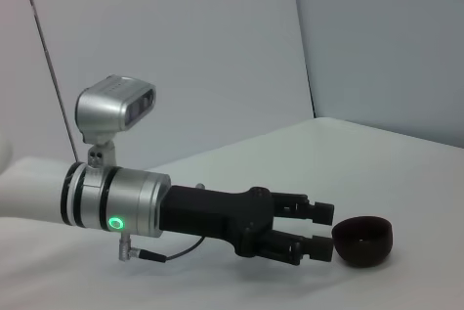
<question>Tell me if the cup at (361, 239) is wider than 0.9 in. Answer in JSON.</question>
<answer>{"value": true}</answer>
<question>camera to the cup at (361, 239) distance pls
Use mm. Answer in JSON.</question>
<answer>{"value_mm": 527}</answer>
